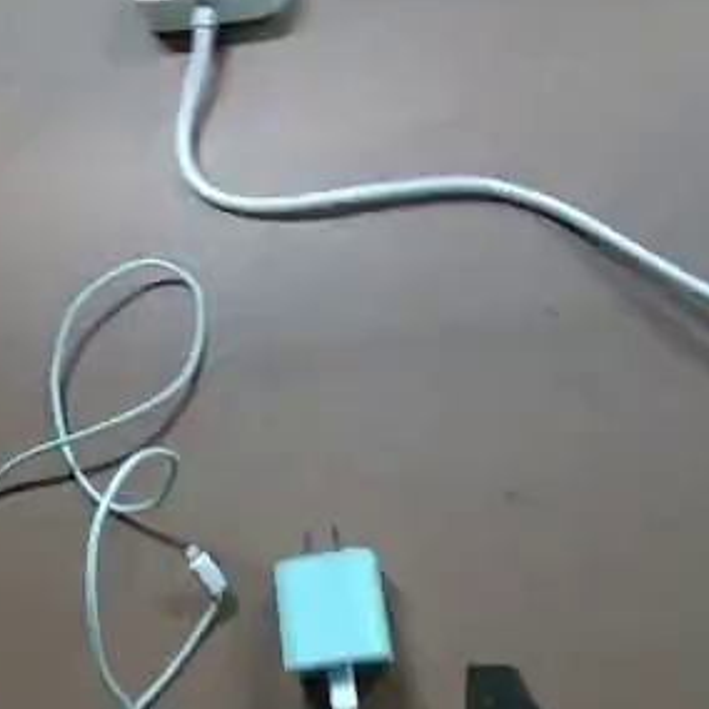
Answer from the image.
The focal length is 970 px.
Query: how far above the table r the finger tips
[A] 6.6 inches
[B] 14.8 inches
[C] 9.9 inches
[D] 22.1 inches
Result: [C]
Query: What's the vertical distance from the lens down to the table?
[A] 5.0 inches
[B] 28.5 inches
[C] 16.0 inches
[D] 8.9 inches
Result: [C]
